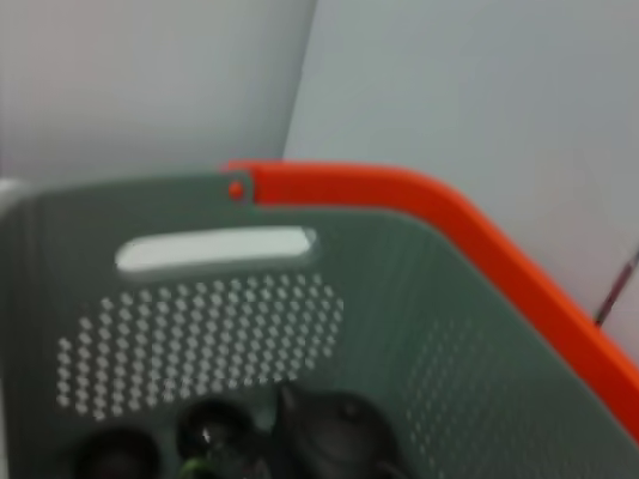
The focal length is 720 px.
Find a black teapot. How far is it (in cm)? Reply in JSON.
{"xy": [340, 438], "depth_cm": 44.1}
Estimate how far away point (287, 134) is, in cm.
73.2
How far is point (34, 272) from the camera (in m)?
0.331
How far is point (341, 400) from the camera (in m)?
0.465
